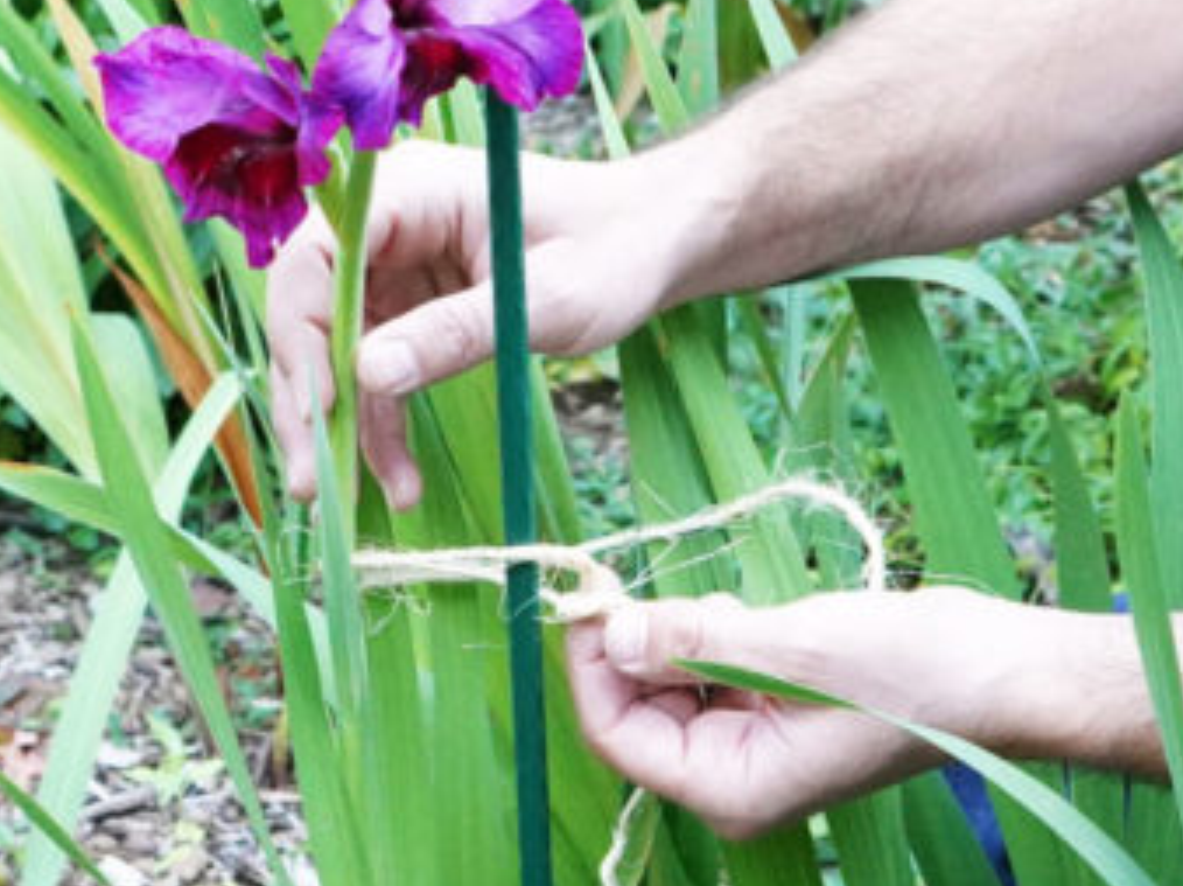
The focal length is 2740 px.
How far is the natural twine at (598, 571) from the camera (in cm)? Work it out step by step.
Opposite edges: (359, 584), (881, 530)
Actual span ≈ 21.8 cm
Span in the image = √((881 - 359)² + (584 - 530)²) = 525 px
Depth = focal length × actual span / span in the image = 2740 × 21.8 / 525 = 113.8 cm
